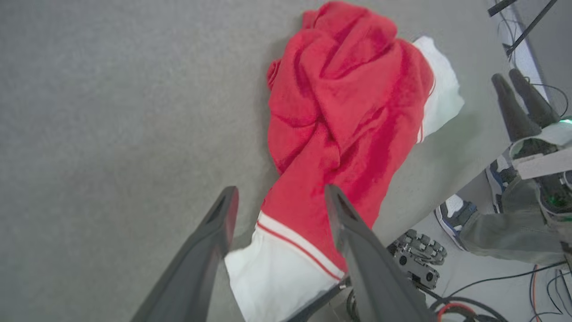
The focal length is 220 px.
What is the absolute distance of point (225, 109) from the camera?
0.760ft

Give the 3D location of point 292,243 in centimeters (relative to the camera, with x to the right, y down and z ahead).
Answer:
(0.7, 7.5, 22.5)

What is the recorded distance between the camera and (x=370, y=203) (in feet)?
0.790

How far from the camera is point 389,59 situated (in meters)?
0.240

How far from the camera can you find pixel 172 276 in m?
0.062

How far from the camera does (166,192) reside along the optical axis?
21.0cm

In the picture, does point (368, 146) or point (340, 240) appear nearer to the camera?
point (340, 240)

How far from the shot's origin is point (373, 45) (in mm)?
236

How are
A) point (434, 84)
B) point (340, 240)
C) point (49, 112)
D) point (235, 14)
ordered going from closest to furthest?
point (340, 240) → point (49, 112) → point (235, 14) → point (434, 84)

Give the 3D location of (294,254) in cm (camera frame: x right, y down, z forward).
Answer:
(0.9, 8.7, 22.8)

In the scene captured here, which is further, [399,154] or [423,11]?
[423,11]

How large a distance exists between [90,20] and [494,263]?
4.557 ft

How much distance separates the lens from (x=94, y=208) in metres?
0.192

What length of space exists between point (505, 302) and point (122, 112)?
1459 millimetres

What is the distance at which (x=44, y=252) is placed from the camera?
0.587 ft

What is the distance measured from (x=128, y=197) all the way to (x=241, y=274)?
0.430ft

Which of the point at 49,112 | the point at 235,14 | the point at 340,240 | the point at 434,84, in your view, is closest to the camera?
the point at 340,240

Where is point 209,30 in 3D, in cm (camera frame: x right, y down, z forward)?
(-8.4, -15.5, 23.5)

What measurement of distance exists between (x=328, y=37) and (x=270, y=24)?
0.286 ft

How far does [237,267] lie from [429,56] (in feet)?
1.258

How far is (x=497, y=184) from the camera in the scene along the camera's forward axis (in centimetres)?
84.8

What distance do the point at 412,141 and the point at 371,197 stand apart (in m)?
0.087

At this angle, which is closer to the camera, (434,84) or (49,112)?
(49,112)
